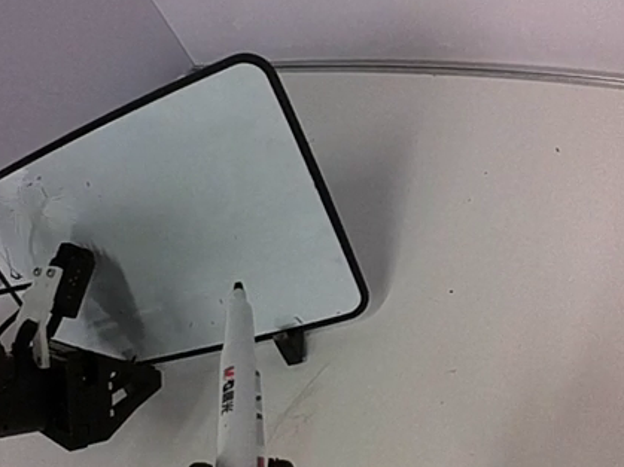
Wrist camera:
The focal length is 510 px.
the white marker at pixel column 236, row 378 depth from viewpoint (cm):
11
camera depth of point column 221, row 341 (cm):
40
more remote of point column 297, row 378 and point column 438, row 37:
point column 438, row 37
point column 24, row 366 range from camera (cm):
30
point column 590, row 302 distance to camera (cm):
34
